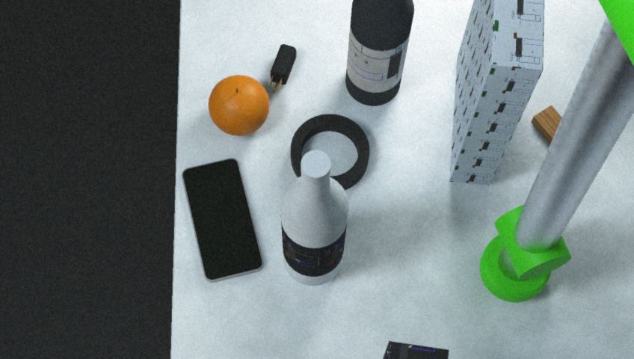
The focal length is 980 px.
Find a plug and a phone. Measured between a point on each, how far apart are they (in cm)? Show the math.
Plug: pixel (282, 66), depth ≈ 132.7 cm
Phone: pixel (222, 220), depth ≈ 126.4 cm
Gap in the image plane ≈ 22.0 cm
Depth gap = 132.7 − 126.4 = 6.3 cm
Straight-line distance = √(gap in the image plane² + depth gap²) = √(22.0² + 6.3²) = 22.9 cm
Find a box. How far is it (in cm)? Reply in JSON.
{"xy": [493, 83], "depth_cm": 104.2}
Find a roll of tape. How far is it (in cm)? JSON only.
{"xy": [336, 126], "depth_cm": 130.8}
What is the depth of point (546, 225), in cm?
101.6
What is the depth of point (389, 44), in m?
1.189
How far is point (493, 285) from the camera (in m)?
1.211
